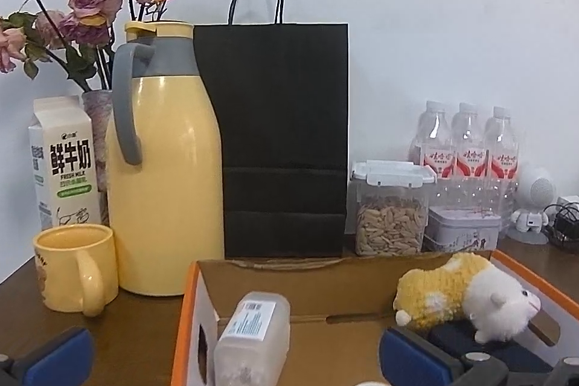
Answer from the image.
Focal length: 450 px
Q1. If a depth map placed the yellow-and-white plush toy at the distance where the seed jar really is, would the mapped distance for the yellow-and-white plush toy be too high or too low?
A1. Too high.

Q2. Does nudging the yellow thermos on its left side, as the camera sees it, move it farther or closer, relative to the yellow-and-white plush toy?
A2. Closer.

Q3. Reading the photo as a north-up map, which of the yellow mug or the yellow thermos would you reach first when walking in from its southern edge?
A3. The yellow mug.

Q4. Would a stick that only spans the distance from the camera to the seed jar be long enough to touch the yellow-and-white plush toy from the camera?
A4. Yes.

